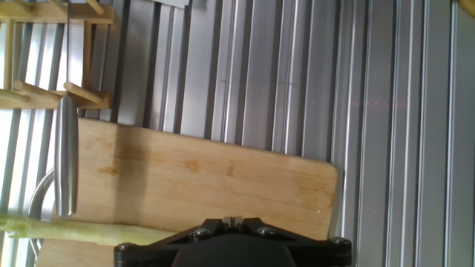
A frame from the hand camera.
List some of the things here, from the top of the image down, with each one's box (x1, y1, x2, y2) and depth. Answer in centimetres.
- wooden rack: [0, 0, 116, 109], 38.8 cm
- wooden cutting board: [38, 119, 337, 267], 40.1 cm
- green vegetable stalk: [0, 214, 175, 246], 37.9 cm

